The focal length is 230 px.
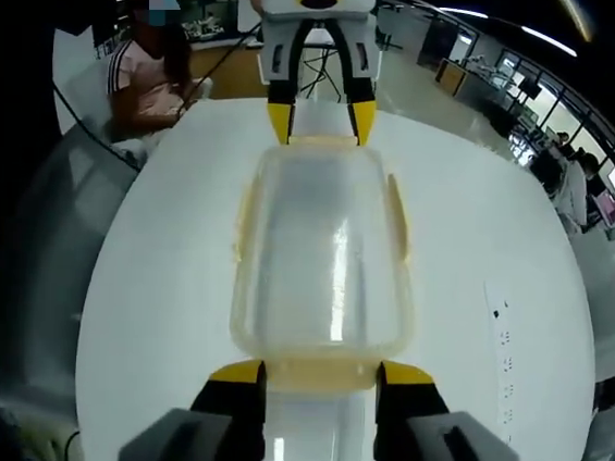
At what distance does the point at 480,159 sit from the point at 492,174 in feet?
0.190

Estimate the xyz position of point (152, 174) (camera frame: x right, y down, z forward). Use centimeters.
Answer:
(-26.6, -10.2, 32.2)

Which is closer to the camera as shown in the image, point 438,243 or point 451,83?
point 438,243

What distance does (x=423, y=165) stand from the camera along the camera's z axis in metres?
0.394

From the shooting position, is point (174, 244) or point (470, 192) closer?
point (174, 244)

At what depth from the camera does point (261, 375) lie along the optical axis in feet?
0.282

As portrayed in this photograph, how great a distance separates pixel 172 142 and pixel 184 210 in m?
0.198

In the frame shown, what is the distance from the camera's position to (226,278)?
0.237 meters

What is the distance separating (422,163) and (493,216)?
0.604 feet

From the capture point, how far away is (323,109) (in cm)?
47.5

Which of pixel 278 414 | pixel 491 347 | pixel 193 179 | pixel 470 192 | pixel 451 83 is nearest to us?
pixel 278 414

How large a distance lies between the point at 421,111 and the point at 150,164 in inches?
118.51

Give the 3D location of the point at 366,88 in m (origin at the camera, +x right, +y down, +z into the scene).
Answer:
(0.047, -0.122, 0.162)

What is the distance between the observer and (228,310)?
0.218m

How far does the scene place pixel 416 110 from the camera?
234.9 centimetres

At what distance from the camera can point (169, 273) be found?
0.762ft

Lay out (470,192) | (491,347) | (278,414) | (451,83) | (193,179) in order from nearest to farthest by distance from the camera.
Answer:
(278,414)
(491,347)
(193,179)
(470,192)
(451,83)

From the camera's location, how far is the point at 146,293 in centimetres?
21.5

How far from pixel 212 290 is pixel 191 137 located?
12.60 inches

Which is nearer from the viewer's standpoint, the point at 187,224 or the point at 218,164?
the point at 187,224

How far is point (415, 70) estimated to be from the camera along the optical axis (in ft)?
12.609

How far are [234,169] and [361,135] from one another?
216mm

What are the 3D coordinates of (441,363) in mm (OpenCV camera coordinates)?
(154, 151, 197)
